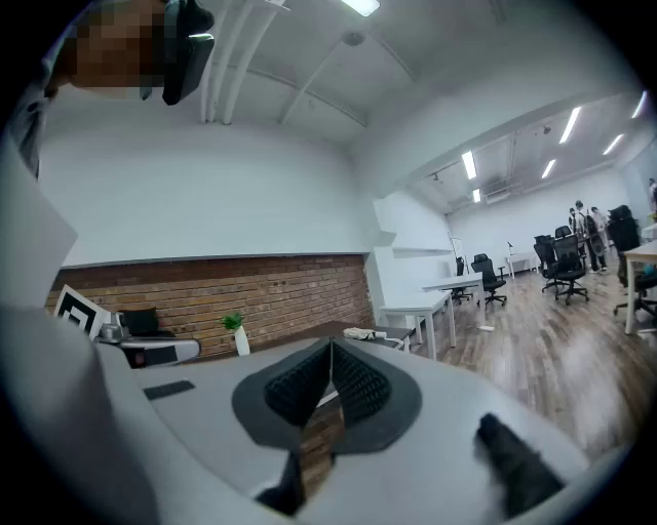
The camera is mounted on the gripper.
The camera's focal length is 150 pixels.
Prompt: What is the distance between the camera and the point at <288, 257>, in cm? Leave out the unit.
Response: 139.7

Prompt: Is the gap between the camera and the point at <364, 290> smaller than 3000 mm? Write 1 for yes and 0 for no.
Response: 1

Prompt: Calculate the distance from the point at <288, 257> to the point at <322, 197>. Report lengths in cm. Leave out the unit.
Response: 77.9

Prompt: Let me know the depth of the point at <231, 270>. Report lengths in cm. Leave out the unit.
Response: 107.6

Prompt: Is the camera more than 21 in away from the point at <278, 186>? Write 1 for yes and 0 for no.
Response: 1

